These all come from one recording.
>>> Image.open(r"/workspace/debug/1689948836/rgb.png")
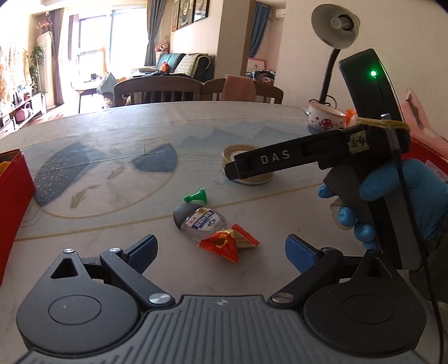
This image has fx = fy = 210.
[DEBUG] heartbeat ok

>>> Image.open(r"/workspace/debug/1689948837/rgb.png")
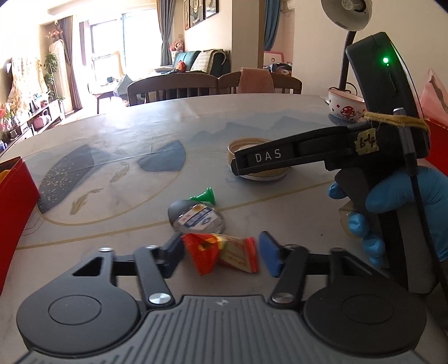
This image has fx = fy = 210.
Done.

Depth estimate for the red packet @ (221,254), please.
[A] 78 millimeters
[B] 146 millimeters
B
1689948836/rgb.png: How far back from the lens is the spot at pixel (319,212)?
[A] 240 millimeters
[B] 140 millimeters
A
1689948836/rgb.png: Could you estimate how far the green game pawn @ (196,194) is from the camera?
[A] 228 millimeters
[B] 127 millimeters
A
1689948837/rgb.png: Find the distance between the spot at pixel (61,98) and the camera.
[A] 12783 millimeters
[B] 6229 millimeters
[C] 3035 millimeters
C
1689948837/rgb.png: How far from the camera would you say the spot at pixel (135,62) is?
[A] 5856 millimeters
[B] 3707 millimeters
B
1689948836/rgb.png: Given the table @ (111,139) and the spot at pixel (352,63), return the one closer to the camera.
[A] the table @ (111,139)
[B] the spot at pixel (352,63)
B
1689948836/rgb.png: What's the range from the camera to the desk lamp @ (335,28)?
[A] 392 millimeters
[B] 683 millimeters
A
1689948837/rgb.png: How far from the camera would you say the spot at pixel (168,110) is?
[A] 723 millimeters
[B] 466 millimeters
B
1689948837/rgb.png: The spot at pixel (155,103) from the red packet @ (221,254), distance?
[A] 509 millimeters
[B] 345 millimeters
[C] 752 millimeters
A
